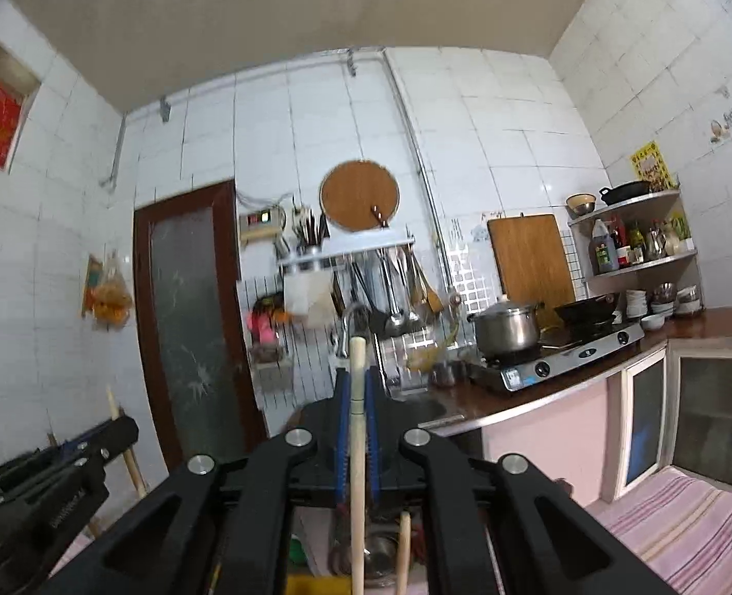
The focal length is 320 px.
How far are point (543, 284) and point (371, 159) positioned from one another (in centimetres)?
106.3

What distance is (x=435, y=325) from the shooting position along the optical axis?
4.502ft

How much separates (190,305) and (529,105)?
2.325m

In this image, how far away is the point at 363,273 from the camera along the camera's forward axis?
1.353m

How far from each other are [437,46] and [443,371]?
2.004m

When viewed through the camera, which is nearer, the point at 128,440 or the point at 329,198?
the point at 128,440

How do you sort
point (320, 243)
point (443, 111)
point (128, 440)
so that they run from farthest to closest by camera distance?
1. point (443, 111)
2. point (320, 243)
3. point (128, 440)

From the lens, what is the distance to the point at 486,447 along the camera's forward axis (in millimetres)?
806

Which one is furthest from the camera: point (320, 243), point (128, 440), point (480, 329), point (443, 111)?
point (443, 111)

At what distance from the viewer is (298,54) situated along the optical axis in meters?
1.501

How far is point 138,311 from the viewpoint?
1379 mm

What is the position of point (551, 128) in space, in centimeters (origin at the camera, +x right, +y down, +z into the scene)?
(120.4, -107.2, 157.4)

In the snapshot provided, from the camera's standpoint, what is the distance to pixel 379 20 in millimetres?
1326

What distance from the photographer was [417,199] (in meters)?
1.464

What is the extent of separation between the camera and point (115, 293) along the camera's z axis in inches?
49.63

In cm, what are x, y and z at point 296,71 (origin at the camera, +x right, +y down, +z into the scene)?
(-40.9, -135.9, 153.3)

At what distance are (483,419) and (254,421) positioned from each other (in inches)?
41.14

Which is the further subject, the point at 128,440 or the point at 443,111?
the point at 443,111

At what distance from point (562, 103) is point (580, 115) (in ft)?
0.521

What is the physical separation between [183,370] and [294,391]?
594 mm

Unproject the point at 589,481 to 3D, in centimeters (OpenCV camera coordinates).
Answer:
(89.1, 72.6, 86.3)

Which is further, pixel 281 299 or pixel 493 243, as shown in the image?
pixel 493 243

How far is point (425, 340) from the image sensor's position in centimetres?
136.2
